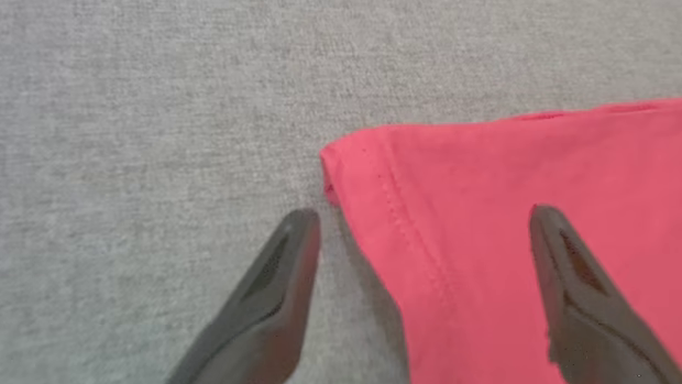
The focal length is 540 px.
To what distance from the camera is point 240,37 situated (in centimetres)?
17.2

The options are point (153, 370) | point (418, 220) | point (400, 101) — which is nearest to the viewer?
point (153, 370)

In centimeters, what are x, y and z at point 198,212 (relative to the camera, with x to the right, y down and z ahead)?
(-3.5, 0.5, 14.3)

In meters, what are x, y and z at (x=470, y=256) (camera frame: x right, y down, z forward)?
(0.036, 0.018, 0.147)

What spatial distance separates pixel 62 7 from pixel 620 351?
0.169 metres

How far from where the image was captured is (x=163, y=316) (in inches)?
5.16

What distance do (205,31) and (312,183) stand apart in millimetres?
60

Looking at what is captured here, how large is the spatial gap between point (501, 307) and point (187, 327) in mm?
79

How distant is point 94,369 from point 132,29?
9.5 cm

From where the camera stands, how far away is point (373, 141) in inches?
6.10

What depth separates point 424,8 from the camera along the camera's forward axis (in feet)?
0.647

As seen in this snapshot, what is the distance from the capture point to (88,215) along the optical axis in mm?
138

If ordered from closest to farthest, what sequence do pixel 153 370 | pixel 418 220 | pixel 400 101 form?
pixel 153 370 → pixel 418 220 → pixel 400 101

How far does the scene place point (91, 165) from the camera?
14.4cm

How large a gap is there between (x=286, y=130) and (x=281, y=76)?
0.065 ft

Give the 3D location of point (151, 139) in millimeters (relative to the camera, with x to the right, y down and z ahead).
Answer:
(-49, -14, 150)

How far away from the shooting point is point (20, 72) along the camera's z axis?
0.499ft

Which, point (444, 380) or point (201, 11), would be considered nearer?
point (444, 380)

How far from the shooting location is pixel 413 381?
126 millimetres

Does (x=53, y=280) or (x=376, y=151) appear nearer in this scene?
(x=53, y=280)

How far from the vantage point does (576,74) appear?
0.199m

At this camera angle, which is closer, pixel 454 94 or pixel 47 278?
pixel 47 278

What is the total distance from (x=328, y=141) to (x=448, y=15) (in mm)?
77
